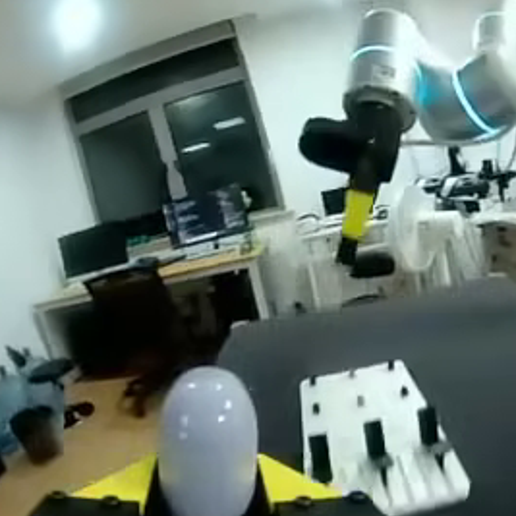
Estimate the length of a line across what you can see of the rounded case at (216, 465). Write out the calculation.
Physical span ~ 2.4 cm
Endpoints: (157, 465), (256, 465)
Apparent span = 256 - 157 = 99 px
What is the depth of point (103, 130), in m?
3.267
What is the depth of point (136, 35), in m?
2.499
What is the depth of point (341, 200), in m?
2.665
